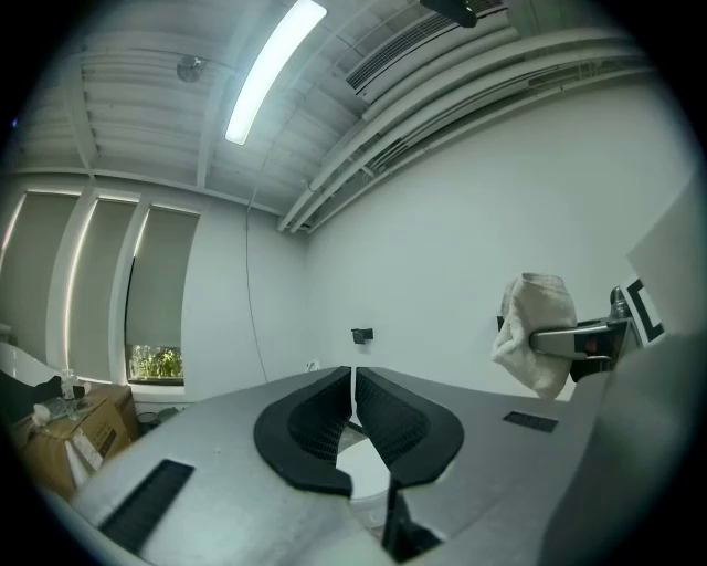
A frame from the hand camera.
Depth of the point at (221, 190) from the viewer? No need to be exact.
1.7 metres
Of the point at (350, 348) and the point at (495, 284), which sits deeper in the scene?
the point at (350, 348)
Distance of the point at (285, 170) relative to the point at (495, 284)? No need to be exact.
2.5 metres
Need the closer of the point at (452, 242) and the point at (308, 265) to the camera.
the point at (452, 242)
